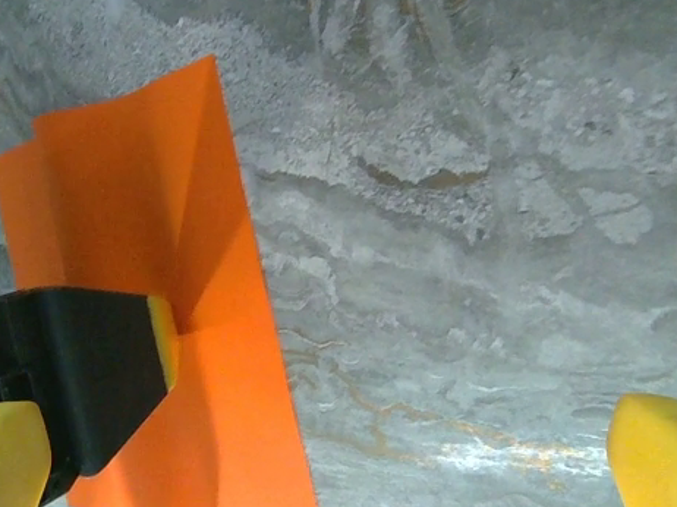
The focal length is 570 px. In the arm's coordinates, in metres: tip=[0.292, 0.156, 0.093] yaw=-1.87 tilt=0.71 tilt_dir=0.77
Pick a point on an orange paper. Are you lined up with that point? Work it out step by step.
Orange paper: at (123, 198)
Spot straight below the gripper: (499, 309)
Offset right in the picture ≈ -0.160 m
Offset up in the picture ≈ 0.024 m
Picture right, in the arm's axes = (cos(yaw), sin(yaw)) = (cos(-1.87), sin(-1.87)) = (-0.295, -0.956)
Picture up, in the arm's axes = (-sin(yaw), cos(yaw)) = (0.956, -0.295)
Move = offset right * picture right + offset up * picture up = -0.160 * (-0.295, -0.956) + 0.024 * (0.956, -0.295) = (0.070, 0.146) m
Goal = tip + move = (0.292, 0.156) + (0.070, 0.146) = (0.362, 0.302) m
Distance to move = sqrt(0.070^2 + 0.146^2) = 0.162 m
Lined up (within 0.02 m)? 0.162 >= 0.02, so no
